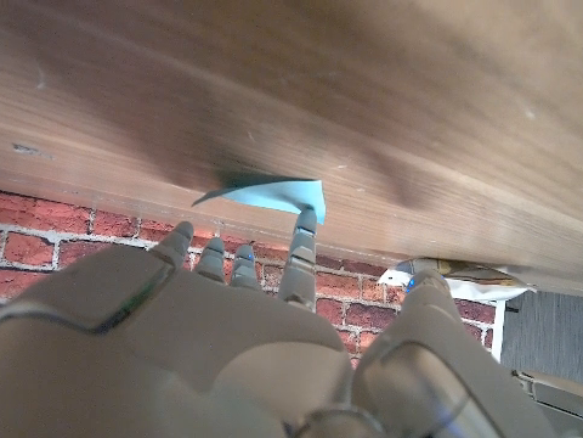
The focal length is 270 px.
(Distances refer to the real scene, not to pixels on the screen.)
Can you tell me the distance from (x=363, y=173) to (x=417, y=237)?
0.537 feet

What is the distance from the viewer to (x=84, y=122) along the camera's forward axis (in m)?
0.11

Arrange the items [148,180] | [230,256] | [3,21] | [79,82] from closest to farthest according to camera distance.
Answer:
[3,21] → [79,82] → [148,180] → [230,256]

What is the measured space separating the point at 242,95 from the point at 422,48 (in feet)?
0.15

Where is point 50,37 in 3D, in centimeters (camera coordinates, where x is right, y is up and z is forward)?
(-5.8, 4.1, 6.3)

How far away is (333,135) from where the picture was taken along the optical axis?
0.296ft

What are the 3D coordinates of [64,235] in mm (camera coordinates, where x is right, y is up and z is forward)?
(-500, -34, 563)

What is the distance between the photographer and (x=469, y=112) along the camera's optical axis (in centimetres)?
6.9

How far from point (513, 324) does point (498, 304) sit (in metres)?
1.03

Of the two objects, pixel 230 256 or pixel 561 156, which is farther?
pixel 230 256

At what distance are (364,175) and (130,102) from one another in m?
0.09

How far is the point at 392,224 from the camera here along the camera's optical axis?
8.36 inches

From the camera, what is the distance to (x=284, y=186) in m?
0.15

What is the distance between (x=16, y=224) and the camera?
533mm

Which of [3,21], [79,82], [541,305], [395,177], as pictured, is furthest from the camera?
[541,305]

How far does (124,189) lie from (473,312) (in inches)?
43.29

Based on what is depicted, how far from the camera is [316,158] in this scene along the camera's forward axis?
110 mm

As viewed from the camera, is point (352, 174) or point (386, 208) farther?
point (386, 208)

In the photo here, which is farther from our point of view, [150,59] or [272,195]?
[272,195]

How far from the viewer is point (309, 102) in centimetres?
7.4

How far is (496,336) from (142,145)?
46.97 inches

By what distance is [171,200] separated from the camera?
27.8 centimetres

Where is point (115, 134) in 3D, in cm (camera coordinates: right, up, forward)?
(-8.0, 3.5, 11.9)
